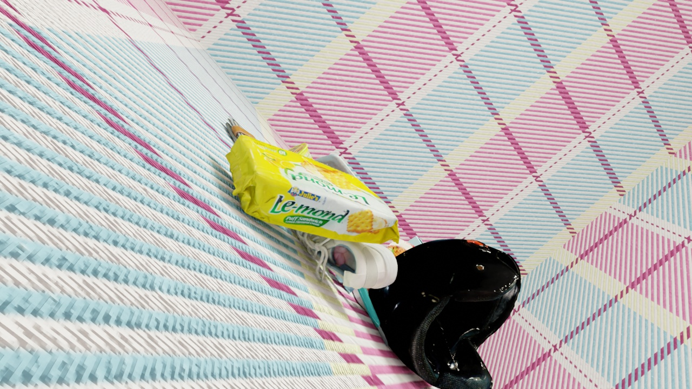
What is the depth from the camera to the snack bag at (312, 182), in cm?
70.2
